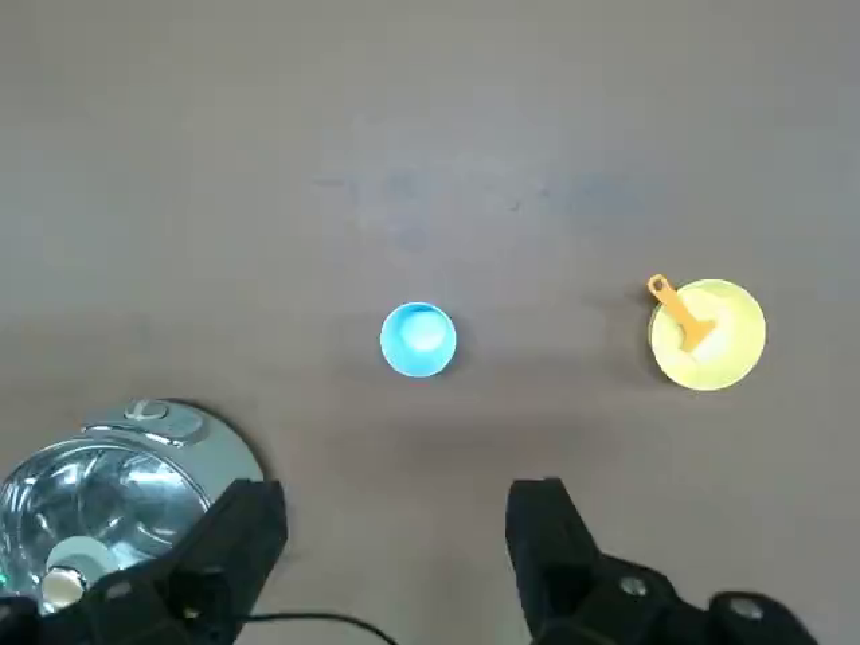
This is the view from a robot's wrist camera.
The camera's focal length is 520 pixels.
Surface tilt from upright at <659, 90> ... 90 degrees
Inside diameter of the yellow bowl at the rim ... 11 centimeters
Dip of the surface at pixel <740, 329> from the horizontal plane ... 68 degrees
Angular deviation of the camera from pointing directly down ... 7 degrees
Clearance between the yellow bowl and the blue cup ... 21 centimeters
